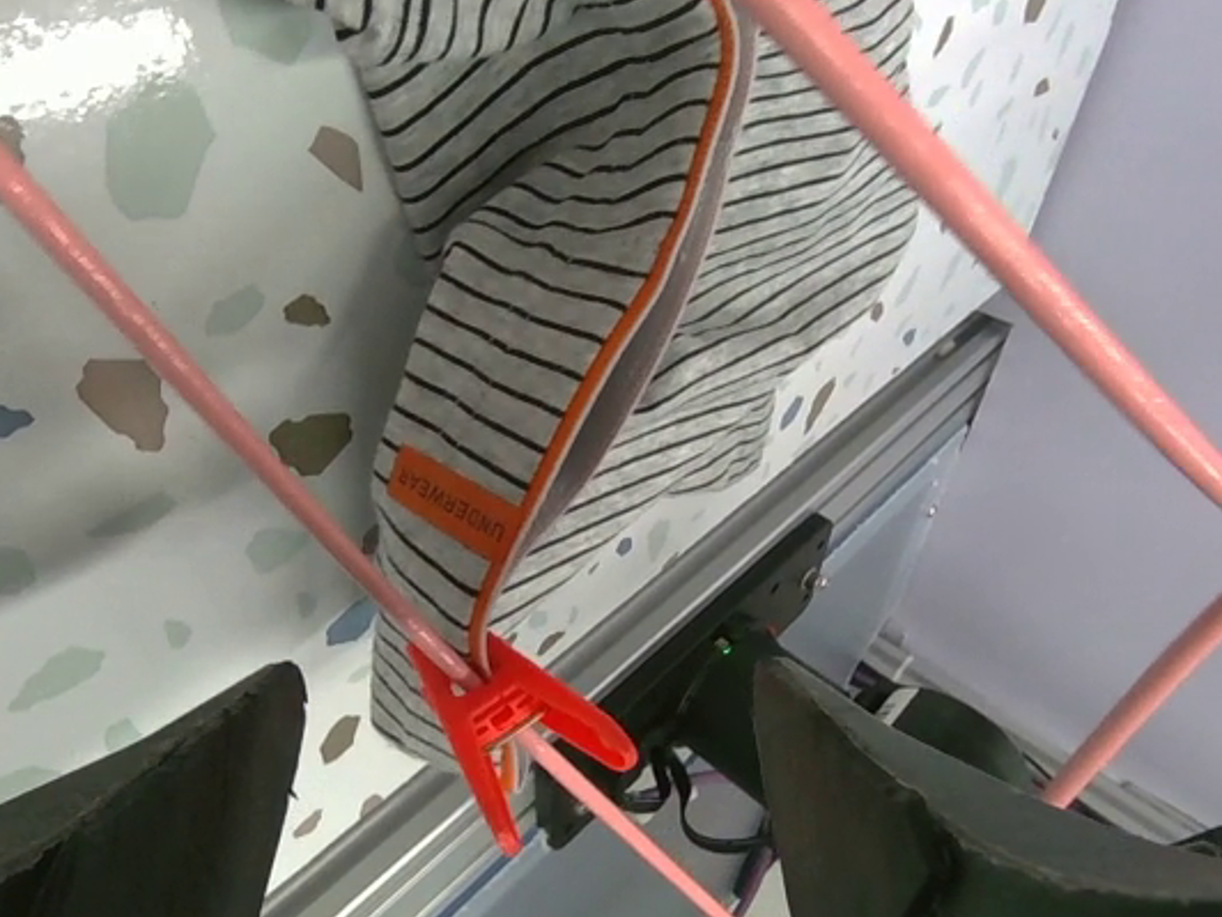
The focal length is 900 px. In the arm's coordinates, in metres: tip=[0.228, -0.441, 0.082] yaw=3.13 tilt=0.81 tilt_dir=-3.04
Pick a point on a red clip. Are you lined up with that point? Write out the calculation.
Red clip: pixel (522, 697)
Where the gripper would land if lowered vertically: (461, 612)
Offset right in the image ≈ 0.000 m
Offset up in the image ≈ -0.011 m
Image right, in the arm's axes = (cos(yaw), sin(yaw)) = (cos(3.13), sin(3.13)) = (-1.000, 0.012)
Image up, in the arm's axes = (-sin(yaw), cos(yaw)) = (-0.012, -1.000)
Move = offset right · image right + offset up · image up = 0.000 · (-1.000, 0.012) + (-0.011) · (-0.012, -1.000) = (0.000, 0.011) m
New position = tip + move = (0.228, -0.441) + (0.000, 0.011) = (0.228, -0.430) m
Length of the move = √(0.000² + 0.011²) = 0.011 m
Lined up (within 0.02 m)? 0.011 < 0.02, so yes
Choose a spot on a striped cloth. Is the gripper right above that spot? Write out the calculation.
Striped cloth: pixel (648, 214)
Where the gripper would land if lowered vertically: (461, 612)
Offset right in the image ≈ 0.046 m
Offset up in the image ≈ 0.058 m
Image right, in the arm's axes = (cos(yaw), sin(yaw)) = (cos(3.13), sin(3.13)) = (-1.000, 0.012)
Image up, in the arm's axes = (-sin(yaw), cos(yaw)) = (-0.012, -1.000)
Move = offset right · image right + offset up · image up = 0.046 · (-1.000, 0.012) + 0.058 · (-0.012, -1.000) = (-0.047, -0.057) m
New position = tip + move = (0.228, -0.441) + (-0.047, -0.057) = (0.181, -0.498) m
Length of the move = √((-0.047)² + (-0.057)²) = 0.074 m
Lined up (within 0.02 m)? 0.074 ≥ 0.02, so no
